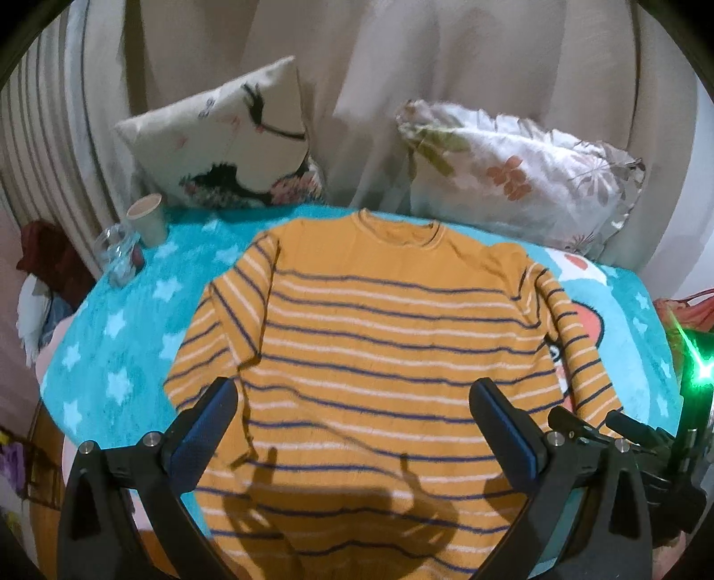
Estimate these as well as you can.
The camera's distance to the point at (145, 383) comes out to 250 mm.
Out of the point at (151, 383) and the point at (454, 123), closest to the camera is the point at (151, 383).
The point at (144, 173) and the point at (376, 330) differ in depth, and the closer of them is the point at (376, 330).
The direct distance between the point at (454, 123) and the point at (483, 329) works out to 294 mm.
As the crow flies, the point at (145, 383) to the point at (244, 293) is 174 mm.
